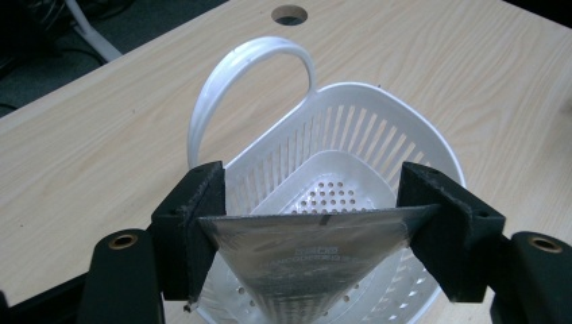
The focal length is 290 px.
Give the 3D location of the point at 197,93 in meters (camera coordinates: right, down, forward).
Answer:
(-0.097, -0.075, 0.320)

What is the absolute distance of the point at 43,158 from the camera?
273 mm

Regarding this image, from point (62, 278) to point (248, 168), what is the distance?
176 mm

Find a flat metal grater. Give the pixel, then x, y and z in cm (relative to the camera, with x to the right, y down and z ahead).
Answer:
[306,254], at (0.5, 2.3, 7.5)

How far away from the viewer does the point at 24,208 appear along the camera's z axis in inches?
9.74

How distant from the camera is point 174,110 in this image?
307 mm

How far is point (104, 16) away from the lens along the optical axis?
1487mm

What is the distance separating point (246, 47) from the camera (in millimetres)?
121

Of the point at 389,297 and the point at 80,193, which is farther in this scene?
the point at 80,193

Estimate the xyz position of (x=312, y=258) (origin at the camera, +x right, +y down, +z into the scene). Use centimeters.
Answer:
(0.7, 2.5, 7.6)

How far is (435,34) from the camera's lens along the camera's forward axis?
0.384 metres

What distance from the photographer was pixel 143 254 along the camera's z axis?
6.2 centimetres

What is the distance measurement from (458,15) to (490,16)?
0.045 metres

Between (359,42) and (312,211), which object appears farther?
(359,42)

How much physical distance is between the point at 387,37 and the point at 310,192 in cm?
25.0

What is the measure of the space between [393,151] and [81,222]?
256 mm

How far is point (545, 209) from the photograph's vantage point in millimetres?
258

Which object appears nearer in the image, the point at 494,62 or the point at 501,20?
the point at 494,62
